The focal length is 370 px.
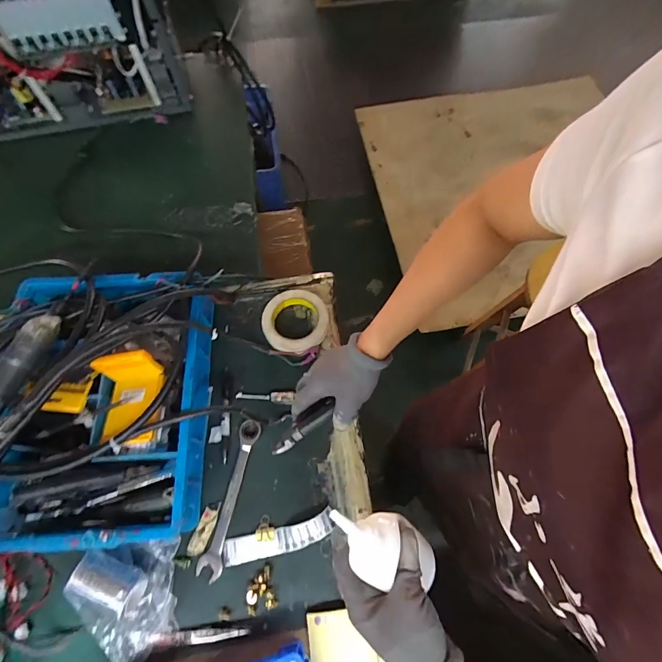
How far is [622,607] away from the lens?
0.172 m

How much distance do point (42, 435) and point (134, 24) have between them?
753mm

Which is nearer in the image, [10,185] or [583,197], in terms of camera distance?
[583,197]

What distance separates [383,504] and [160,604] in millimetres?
797

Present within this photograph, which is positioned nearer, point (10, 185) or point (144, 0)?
point (144, 0)

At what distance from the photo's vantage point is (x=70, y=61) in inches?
29.38

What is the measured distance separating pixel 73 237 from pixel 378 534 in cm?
70.0

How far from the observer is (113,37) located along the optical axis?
72.0cm

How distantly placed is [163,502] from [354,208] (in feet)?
4.367

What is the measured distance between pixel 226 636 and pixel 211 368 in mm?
350

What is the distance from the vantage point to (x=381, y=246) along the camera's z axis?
1572 millimetres

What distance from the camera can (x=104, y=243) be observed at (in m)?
0.674

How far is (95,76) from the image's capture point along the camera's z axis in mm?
783

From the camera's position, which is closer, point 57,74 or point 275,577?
point 275,577

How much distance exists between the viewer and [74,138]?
2.557 feet

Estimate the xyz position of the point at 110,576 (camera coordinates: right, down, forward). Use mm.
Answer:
(-274, 305, 462)

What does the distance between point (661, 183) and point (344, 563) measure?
0.367 m

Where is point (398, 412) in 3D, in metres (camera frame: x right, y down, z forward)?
(0.250, 0.301, 1.374)

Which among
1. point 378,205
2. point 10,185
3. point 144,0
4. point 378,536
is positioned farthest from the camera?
point 378,205

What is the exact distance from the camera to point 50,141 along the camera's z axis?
0.786m

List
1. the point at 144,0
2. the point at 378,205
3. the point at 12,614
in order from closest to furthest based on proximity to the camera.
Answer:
1. the point at 12,614
2. the point at 144,0
3. the point at 378,205

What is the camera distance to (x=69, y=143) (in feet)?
2.588

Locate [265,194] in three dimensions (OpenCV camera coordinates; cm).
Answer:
(-23.0, -47.6, 129.9)
